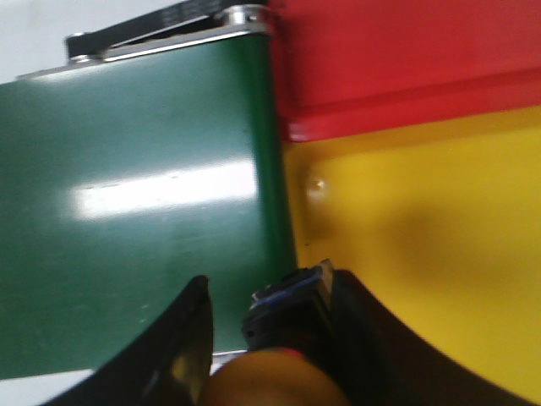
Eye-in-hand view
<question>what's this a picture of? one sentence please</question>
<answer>it's a close-up from a gripper's camera looking down at a glossy green metal box beside yellow and red tray-like surfaces, with the dark gripper fingers in view.</answer>
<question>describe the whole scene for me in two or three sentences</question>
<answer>a shiny dark green metal box with a black handle part sits on the left, on a pale surface. to the right there's a yellow tray-like surface with a red one beyond it. blurry black gripper fingers come in from the bottom, with a dark blocky thing between them and a rounded orange shape in front.</answer>
<question>Is distance camera to the yellow tray at pixel (x=422, y=245) smaller than 55 centimetres? Answer yes or no.</question>
<answer>Yes.</answer>
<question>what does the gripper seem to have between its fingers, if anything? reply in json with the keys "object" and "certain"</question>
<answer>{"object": "dark blocky thing with shiny edges", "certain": false}</answer>
